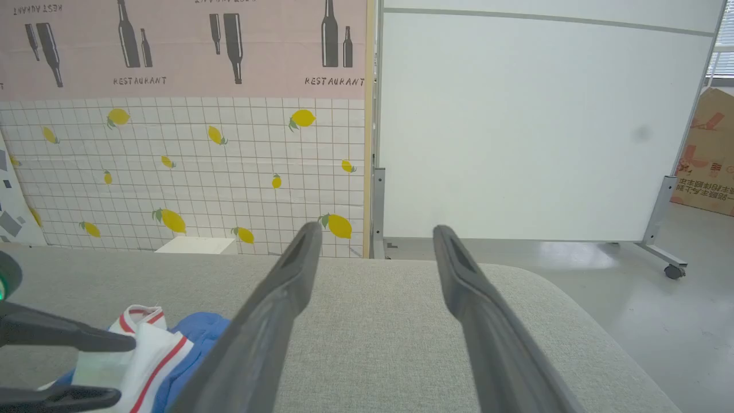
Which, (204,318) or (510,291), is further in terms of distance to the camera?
(510,291)

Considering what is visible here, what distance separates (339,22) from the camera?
0.765 metres

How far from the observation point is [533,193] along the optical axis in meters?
1.065

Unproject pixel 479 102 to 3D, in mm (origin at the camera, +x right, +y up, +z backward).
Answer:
(384, 346, -963)

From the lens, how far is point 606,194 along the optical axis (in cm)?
105.6

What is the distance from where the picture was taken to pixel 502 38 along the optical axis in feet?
2.945

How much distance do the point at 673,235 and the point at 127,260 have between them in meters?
2.041

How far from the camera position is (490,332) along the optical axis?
0.065 meters

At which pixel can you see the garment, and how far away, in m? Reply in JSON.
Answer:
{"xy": [195, 333], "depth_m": 0.254}

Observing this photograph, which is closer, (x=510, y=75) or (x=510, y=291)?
(x=510, y=291)

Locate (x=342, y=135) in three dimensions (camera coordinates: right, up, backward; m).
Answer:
(-0.076, 0.207, -0.862)

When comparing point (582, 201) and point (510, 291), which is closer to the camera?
point (510, 291)

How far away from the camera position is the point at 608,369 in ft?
0.873

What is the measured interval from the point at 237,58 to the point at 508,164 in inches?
37.66

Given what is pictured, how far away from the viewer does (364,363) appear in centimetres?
26.7

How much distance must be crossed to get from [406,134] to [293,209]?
1.541ft

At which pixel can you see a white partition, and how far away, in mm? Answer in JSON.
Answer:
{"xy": [534, 127], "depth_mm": 984}

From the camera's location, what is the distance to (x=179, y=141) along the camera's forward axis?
2.893ft

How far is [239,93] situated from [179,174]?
13.54 inches
